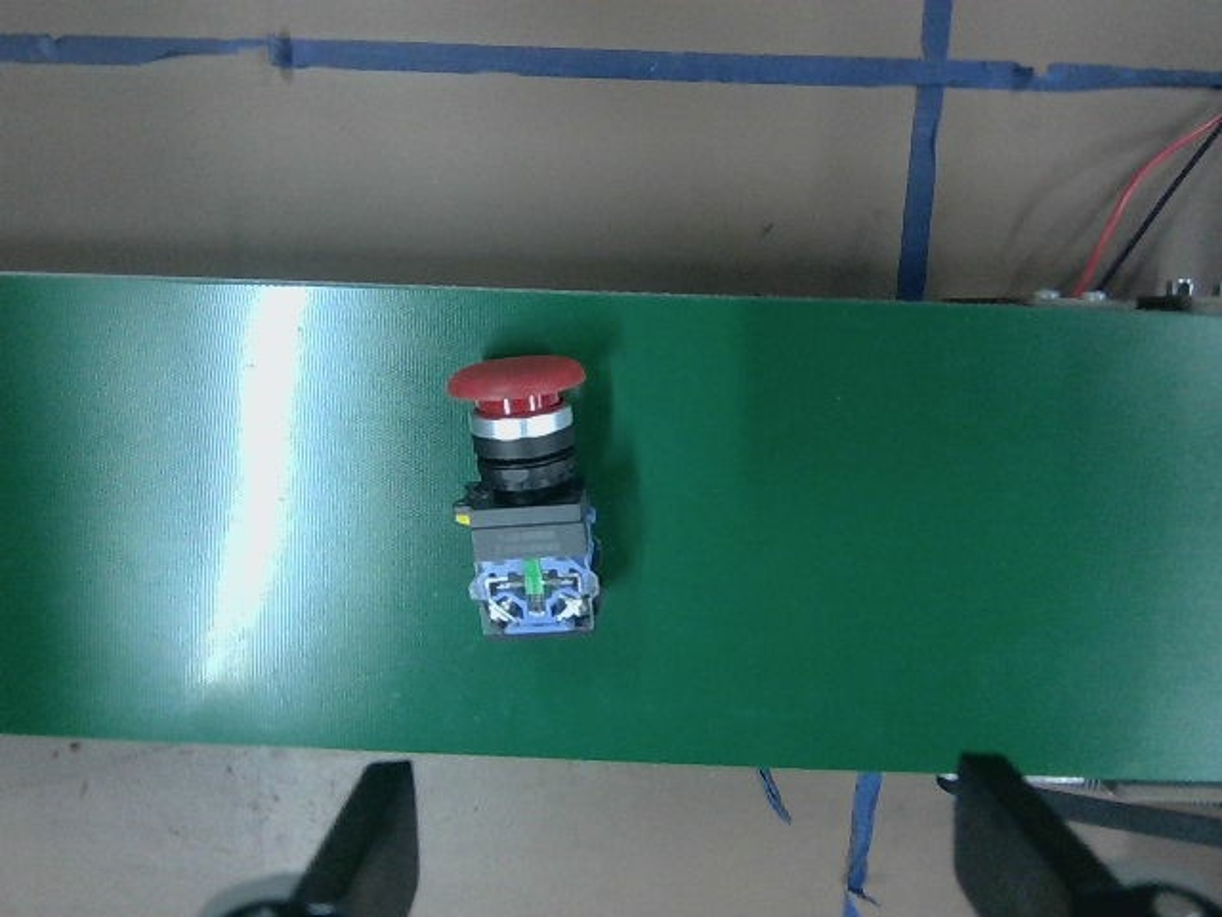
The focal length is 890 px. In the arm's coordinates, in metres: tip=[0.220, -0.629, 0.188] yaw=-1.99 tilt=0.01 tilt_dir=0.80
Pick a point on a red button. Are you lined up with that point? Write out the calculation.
Red button: pixel (516, 386)
Where the gripper would land: (658, 601)
Error right in the image ≈ -0.039 m
Error up in the image ≈ 0.069 m
Image right, in the arm's axes = (cos(yaw), sin(yaw)) = (cos(-1.99), sin(-1.99)) = (-0.407, -0.913)
Image up, in the arm's axes = (-sin(yaw), cos(yaw)) = (0.913, -0.407)
Move = error right · image right + error up · image up = -0.039 · (-0.407, -0.913) + 0.069 · (0.913, -0.407) = (0.079, 0.008) m
Target = tip + move = (0.220, -0.629) + (0.079, 0.008) = (0.299, -0.621) m
Length of the move = √(0.079² + 0.008²) = 0.079 m
Lined up (within 0.02 m)? 0.079 ≥ 0.02, so no
